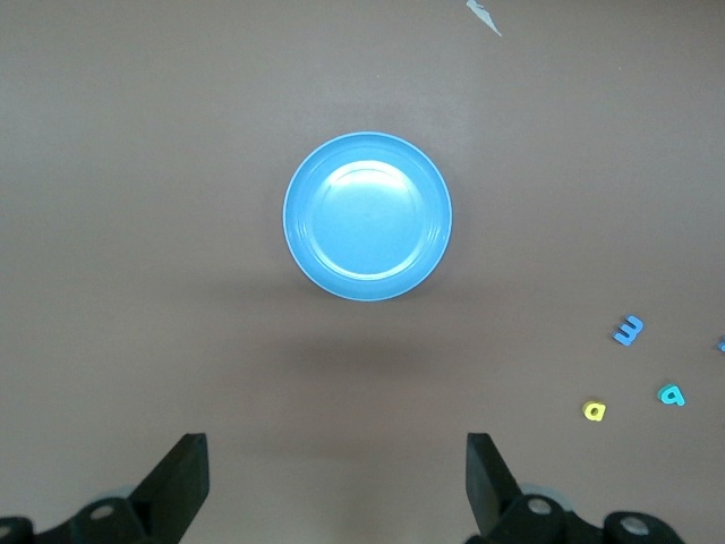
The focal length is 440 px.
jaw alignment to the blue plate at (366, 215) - Right 10 mm, then up 103 mm.
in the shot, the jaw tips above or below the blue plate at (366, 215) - Below.
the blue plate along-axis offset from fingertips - 377 mm.
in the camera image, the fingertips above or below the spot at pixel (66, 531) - Above.
